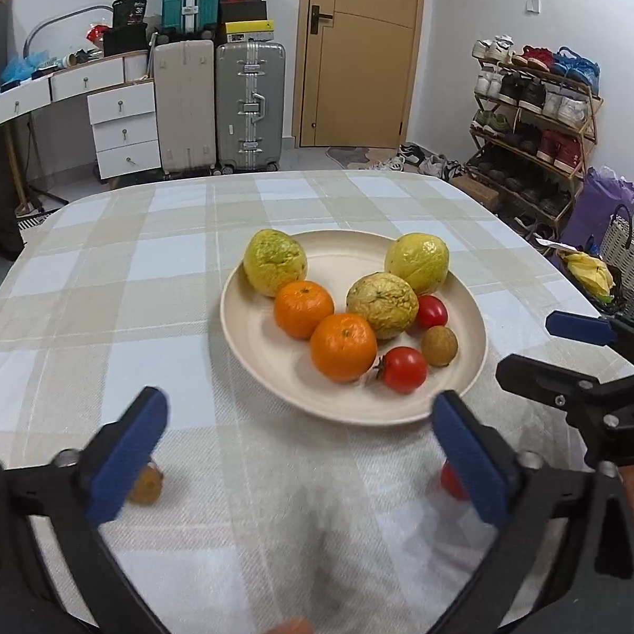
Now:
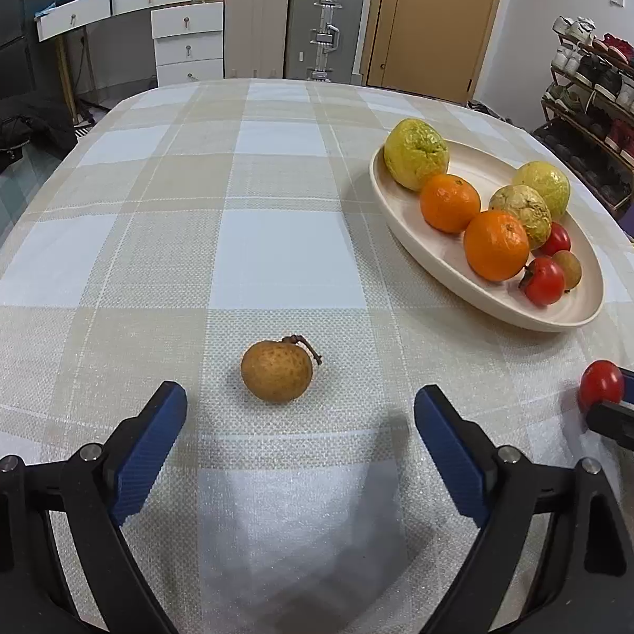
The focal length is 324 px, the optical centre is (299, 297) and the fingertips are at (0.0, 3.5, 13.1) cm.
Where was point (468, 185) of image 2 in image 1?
[317, 288]
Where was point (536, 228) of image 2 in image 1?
[391, 317]
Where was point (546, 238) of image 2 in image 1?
[410, 320]
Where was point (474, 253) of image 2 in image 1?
[319, 360]
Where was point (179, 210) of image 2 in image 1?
[80, 345]
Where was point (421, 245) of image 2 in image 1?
[267, 361]
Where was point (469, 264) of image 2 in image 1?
[318, 369]
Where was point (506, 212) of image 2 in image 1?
[353, 312]
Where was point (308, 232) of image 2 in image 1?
[175, 358]
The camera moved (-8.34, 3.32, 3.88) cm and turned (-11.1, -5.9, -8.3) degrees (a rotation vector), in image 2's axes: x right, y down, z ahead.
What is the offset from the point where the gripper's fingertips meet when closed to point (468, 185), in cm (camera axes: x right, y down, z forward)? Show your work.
In image 1: (317, 288)
Lens distortion: too large to triangulate
Depth by eye ≈ 20.9 cm
Right of the camera ≈ 12.8 cm
Down from the camera ≈ -8.5 cm
Offset = (right, down, depth) - fingertips = (12.8, -8.5, 20.9) - (0.0, 3.5, 13.1) = (12.8, -12.0, 7.8) cm
Between the fingers? no
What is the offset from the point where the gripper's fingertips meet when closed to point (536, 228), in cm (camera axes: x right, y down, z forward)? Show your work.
In image 1: (391, 317)
Lens distortion: too large to triangulate
Depth by eye ≈ 19.0 cm
Right of the camera ≈ 17.8 cm
Down from the camera ≈ -5.2 cm
Offset = (right, down, depth) - fingertips = (17.8, -5.2, 19.0) - (0.0, 3.5, 13.1) = (17.8, -8.7, 5.9) cm
Between the fingers? no
